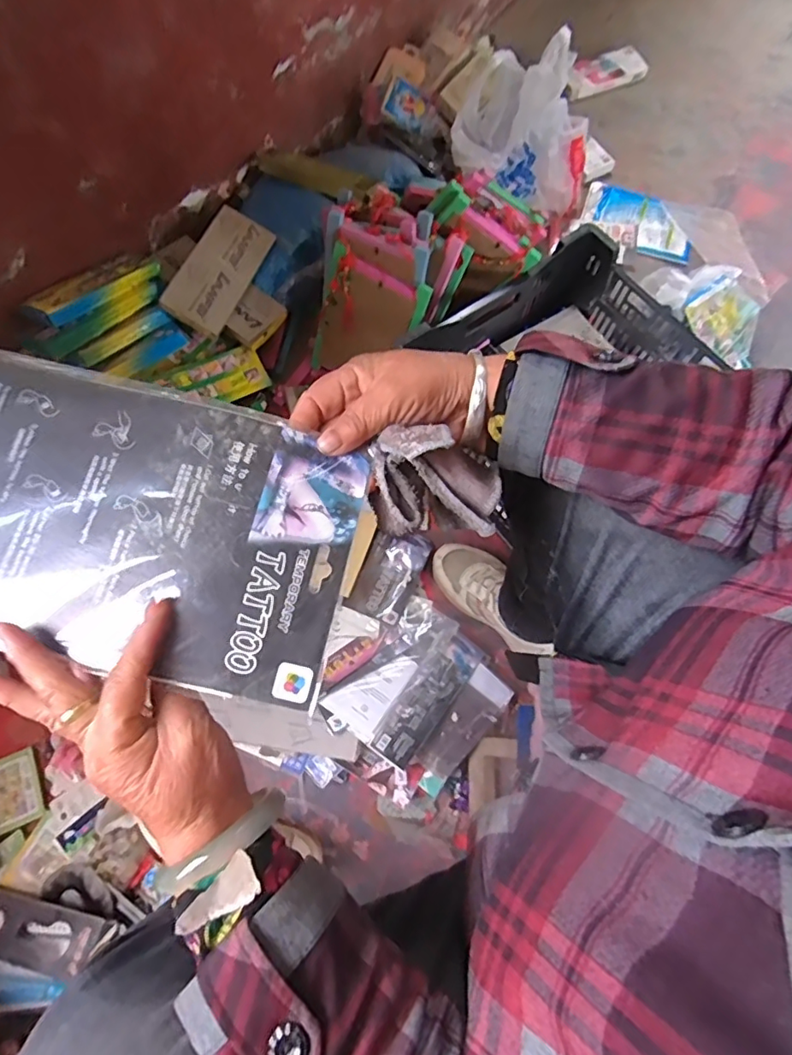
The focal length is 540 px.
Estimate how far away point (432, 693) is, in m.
0.73
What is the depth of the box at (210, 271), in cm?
82.7
